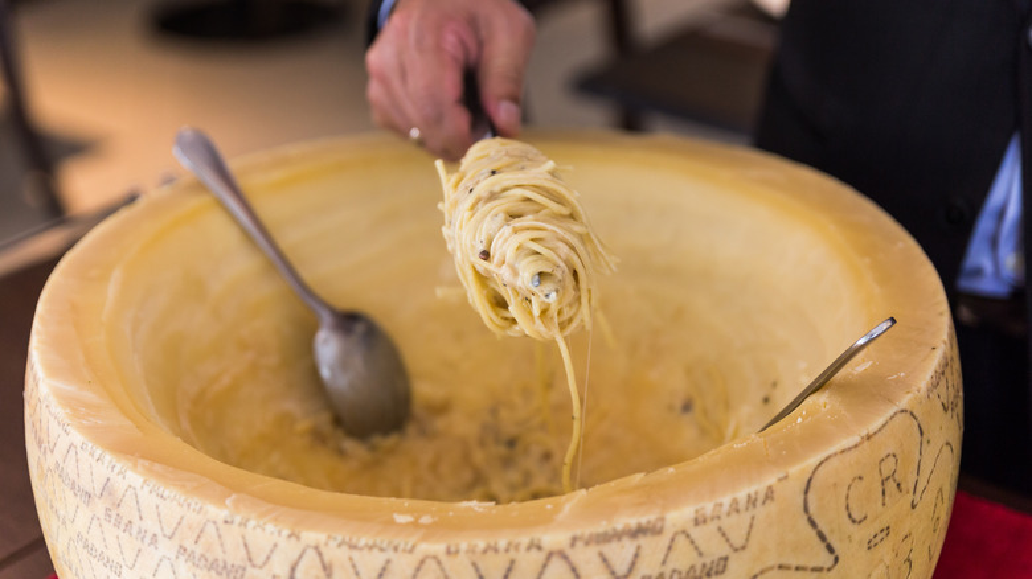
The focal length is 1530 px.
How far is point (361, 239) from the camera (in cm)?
74.4
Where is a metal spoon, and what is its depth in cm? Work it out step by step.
Location: (339, 332)
Edge pixels: (183, 128), (400, 427)
Apparent size = √((400 - 183)² + (427 - 128)²) = 369 px
Actual size ≈ 17.3 cm
Depth = focal length · actual size / apparent size = 1530 · 17.3 / 369 = 71.7 cm
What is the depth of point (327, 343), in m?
0.712
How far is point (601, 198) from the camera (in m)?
0.734
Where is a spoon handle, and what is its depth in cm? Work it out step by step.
Location: (238, 206)
Edge pixels: (180, 130), (324, 316)
Apparent size = √((324 - 180)² + (316 - 130)²) = 235 px
Actual size ≈ 10.8 cm
Depth = focal length · actual size / apparent size = 1530 · 10.8 / 235 = 70.3 cm
